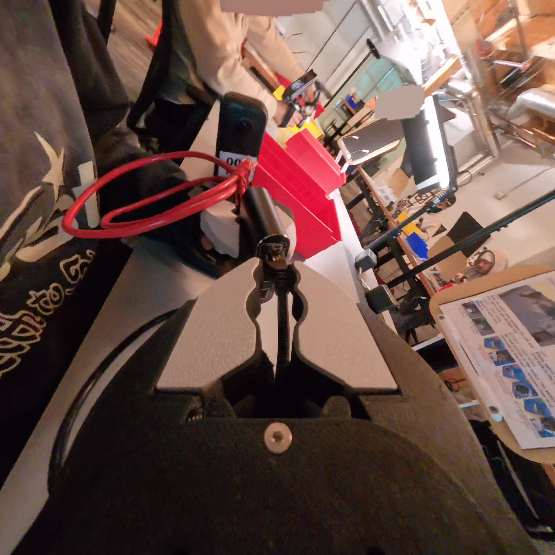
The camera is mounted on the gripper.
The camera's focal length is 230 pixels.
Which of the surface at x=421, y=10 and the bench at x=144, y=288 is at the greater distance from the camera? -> the surface at x=421, y=10
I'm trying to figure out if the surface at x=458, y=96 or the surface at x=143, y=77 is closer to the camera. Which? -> the surface at x=143, y=77
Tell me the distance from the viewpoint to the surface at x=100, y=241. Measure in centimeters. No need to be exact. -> ~28 centimetres
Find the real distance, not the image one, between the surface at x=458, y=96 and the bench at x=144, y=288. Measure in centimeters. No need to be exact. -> ~602 centimetres
